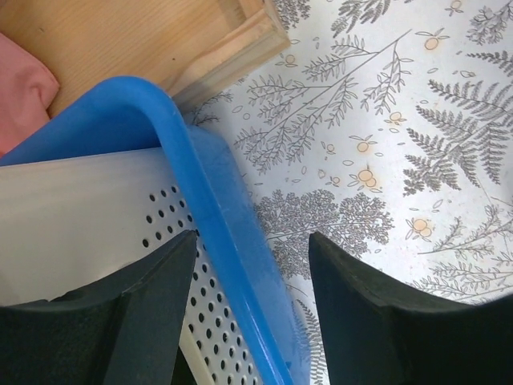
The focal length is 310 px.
In the approach direction, what's the distance between the fingertips and the wooden tray seen at <193, 47>?
1) 21 centimeters
2) 33 centimeters
=> 1
Which side would I find the wooden tray seen at <193, 47> on relative to my fingers, left or right?
1) right
2) left
=> 2
